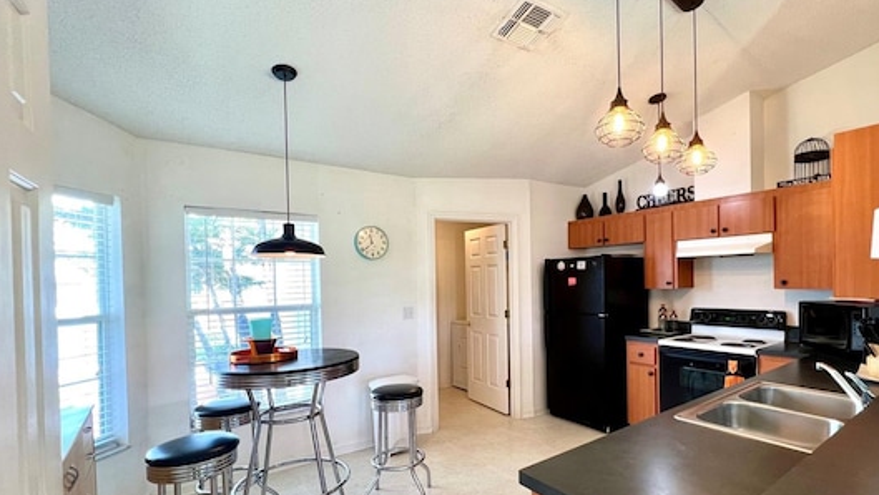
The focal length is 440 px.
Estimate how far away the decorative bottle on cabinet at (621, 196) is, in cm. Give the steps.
Opposite edges: (620, 179), (620, 213)
True size ≈ 33.6 cm
Size in pixels = 213 - 179 = 34 px
Depth = focal length * true size / size in pixels = 440 * 33.6 / 34 = 434.8 cm
